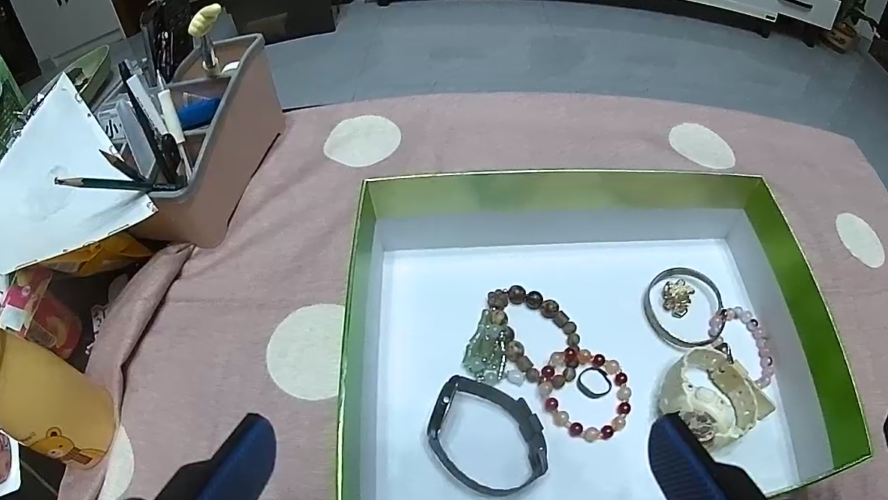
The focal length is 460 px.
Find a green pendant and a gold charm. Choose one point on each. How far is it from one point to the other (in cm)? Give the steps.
Green pendant: pixel (482, 363), depth ≈ 27.3 cm
Gold charm: pixel (678, 295), depth ≈ 29.2 cm
Difference across the image ≈ 14.2 cm
Depth difference = 29.2 - 27.3 = 1.9 cm
Straight-line distance = sqrt(difference across the image^2 + depth difference^2) = sqrt(14.2^2 + 1.9^2) = 14.3 cm
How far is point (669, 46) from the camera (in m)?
1.390
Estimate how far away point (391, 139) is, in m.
0.402
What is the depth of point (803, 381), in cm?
23.3
